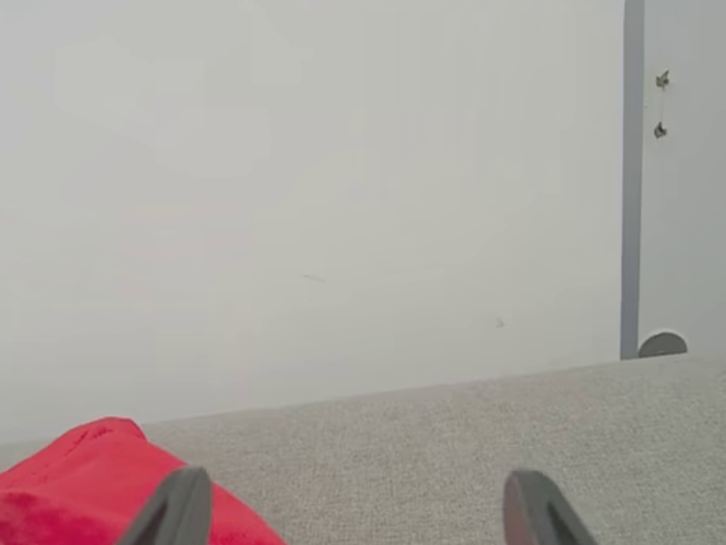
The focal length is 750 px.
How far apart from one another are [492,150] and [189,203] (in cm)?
24.0

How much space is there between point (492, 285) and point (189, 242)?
0.25 meters

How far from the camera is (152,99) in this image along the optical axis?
1.930ft

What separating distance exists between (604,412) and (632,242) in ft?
0.95

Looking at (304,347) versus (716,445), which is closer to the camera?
(716,445)

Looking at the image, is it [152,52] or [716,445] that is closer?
[716,445]

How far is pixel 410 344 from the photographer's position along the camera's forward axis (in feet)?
2.11

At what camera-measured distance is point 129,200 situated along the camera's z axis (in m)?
0.60

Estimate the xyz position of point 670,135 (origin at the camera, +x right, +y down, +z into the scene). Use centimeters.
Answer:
(24.4, -10.6, 62.7)

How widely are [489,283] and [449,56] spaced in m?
0.18

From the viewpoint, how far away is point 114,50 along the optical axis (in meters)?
0.58

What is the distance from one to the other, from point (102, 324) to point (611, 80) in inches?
17.64

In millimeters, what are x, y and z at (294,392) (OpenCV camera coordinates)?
(-61, 105, 650)

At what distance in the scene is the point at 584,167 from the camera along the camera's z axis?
0.62 metres

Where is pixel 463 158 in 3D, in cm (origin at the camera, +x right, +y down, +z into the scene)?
(7.8, -8.6, 60.9)

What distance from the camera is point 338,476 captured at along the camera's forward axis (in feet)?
1.20

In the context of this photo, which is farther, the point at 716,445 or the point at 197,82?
the point at 197,82

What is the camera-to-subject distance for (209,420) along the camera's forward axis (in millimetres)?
464

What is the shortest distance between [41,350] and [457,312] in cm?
35.5

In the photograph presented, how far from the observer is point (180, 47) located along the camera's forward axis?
1.909ft

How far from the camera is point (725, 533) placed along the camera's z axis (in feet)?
0.89
